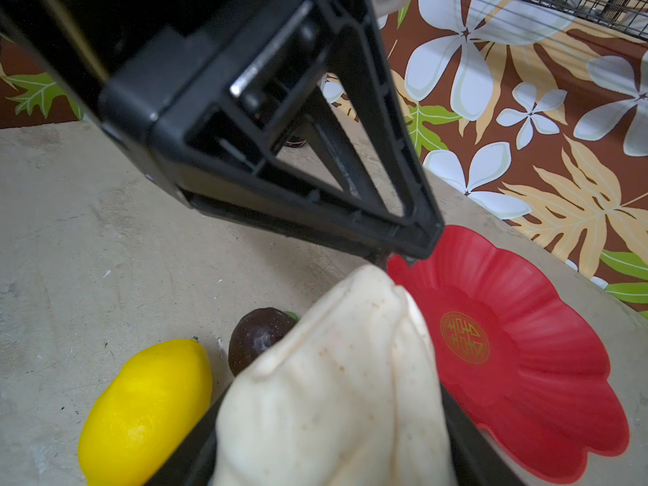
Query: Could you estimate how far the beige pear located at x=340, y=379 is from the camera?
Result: 2.7 in.
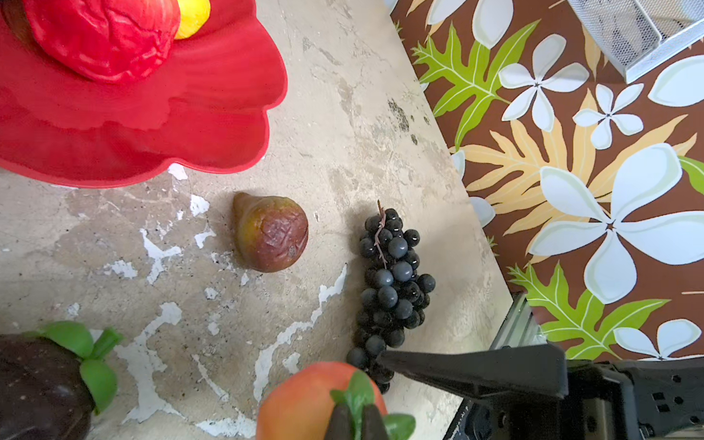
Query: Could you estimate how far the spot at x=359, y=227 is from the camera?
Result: 14.0 in.
